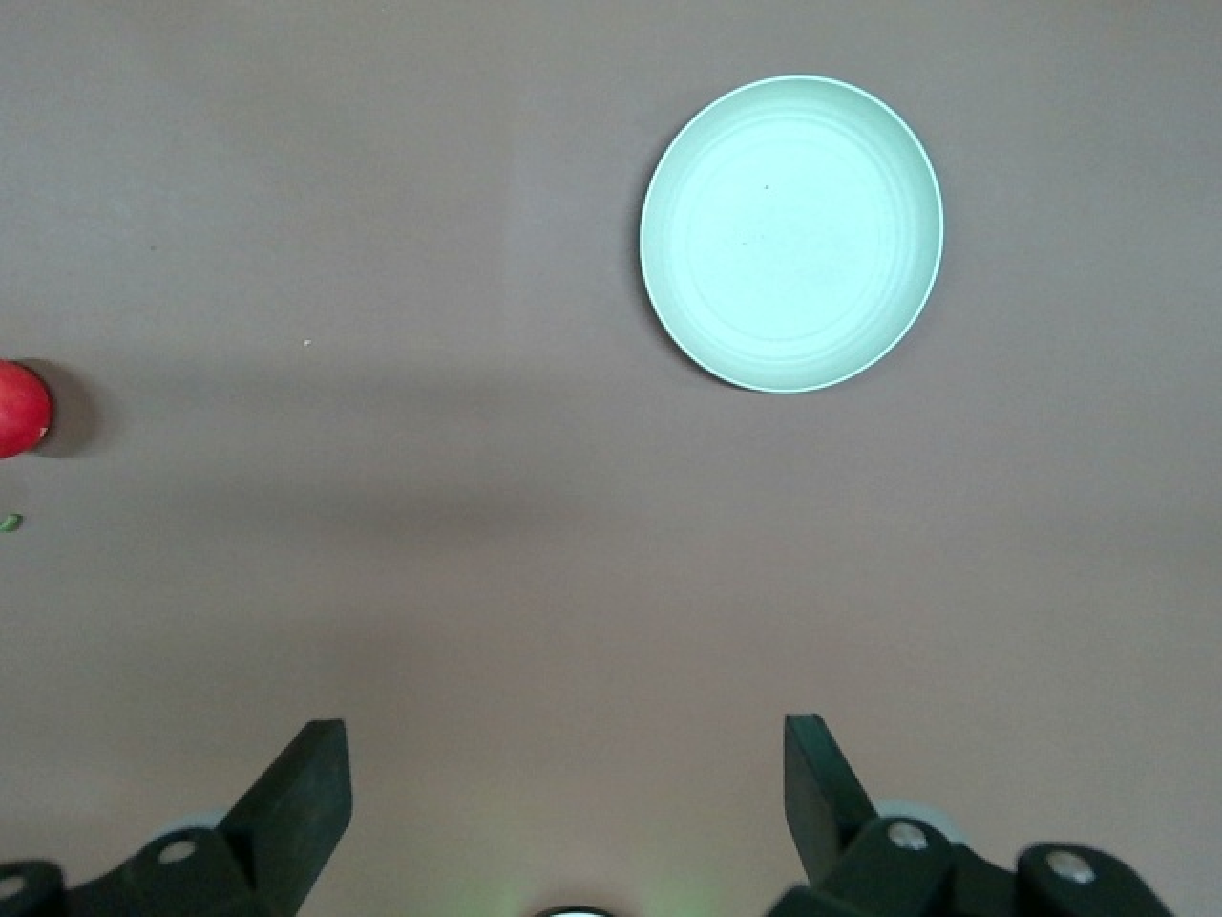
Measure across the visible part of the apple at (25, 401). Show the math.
Physical size ~ 6.0 cm
Opposite edges: (25, 369), (25, 449)
Size in the image = 449 - 369 = 80 px
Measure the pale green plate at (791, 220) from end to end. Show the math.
Physical size ~ 22.7 cm
Opposite edges: (791, 77), (791, 390)
Size in the image = 390 - 77 = 313 px
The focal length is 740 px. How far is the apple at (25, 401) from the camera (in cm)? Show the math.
Distance = focal length * physical size / size in the image = 740 * 6.0 / 80 = 55.5 cm
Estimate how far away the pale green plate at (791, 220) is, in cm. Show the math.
Distance = focal length * physical size / size in the image = 740 * 22.7 / 313 = 53.7 cm
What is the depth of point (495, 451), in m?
0.595
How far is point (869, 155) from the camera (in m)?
0.549
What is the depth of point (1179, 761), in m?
0.672
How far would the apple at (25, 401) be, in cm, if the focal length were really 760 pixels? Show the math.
Distance = focal length * physical size / size in the image = 760 * 6.0 / 80 = 57.0 cm
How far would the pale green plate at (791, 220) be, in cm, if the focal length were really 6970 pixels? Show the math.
Distance = focal length * physical size / size in the image = 6970 * 22.7 / 313 = 505.5 cm
